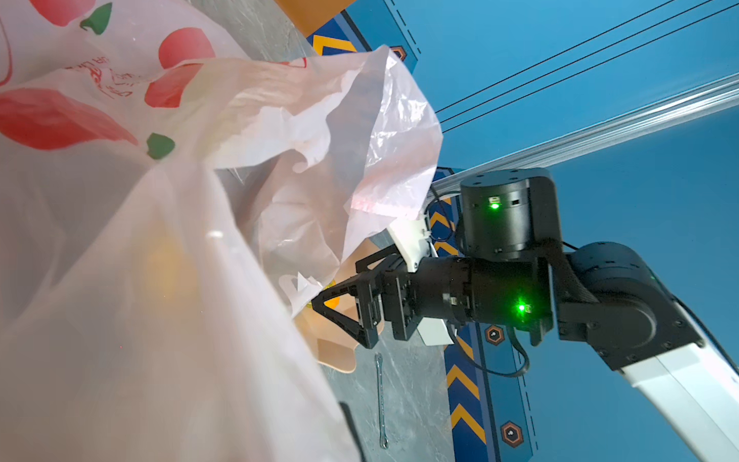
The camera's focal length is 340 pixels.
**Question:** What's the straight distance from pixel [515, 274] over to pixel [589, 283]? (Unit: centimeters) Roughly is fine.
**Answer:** 5

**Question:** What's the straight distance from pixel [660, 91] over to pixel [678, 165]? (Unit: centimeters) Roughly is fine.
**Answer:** 16

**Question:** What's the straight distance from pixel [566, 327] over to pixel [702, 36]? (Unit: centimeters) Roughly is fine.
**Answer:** 78

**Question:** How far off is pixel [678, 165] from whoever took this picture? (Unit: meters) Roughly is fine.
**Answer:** 0.83

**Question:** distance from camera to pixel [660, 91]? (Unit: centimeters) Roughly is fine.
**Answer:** 83

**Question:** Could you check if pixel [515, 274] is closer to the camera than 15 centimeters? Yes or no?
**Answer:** No

